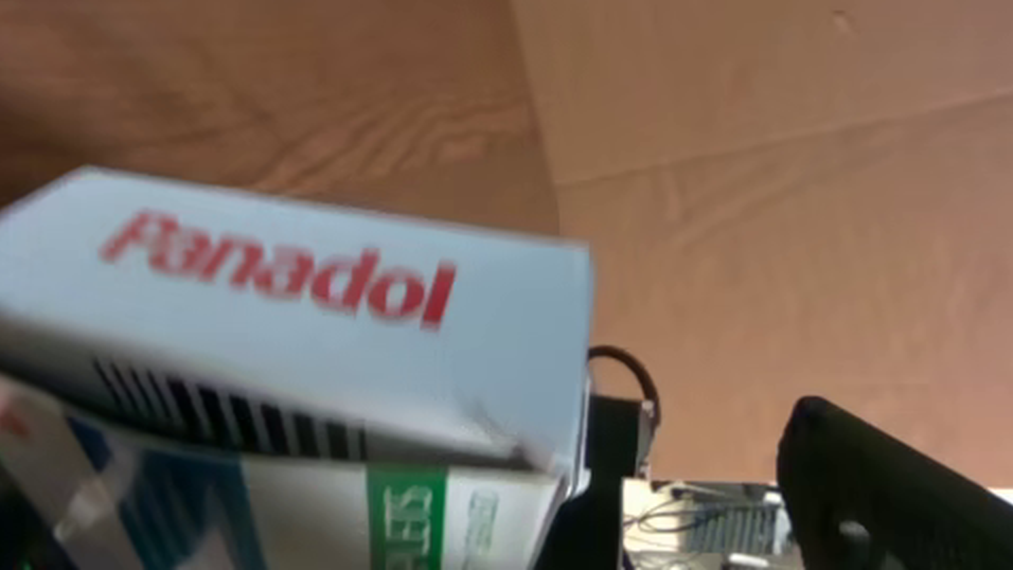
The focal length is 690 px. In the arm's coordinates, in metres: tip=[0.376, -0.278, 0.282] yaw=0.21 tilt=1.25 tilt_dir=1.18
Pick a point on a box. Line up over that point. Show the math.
Box: pixel (179, 327)
Where the gripper would land: left of the picture
Gap right in the picture ≈ -0.054 m (as if seen from straight overhead; perspective puts the point's pixel right of the landing spot)
Gap up in the picture ≈ 0.002 m
Picture right, in the arm's axes = (cos(yaw), sin(yaw)) = (cos(0.21), sin(0.21)) = (0.978, 0.208)
Picture up, in the arm's axes = (-sin(yaw), cos(yaw)) = (-0.208, 0.978)
Move = gap right · picture right + gap up · picture up = -0.054 · (0.978, 0.208) + 0.002 · (-0.208, 0.978) = (-0.053, -0.009) m
Target = tip + move = (0.376, -0.278) + (-0.053, -0.009) = (0.323, -0.287) m
Length of the move = √((-0.053)² + (-0.009)²) = 0.054 m
Lined up before moving (within 0.02 m)? 0.054 ≥ 0.02, so no
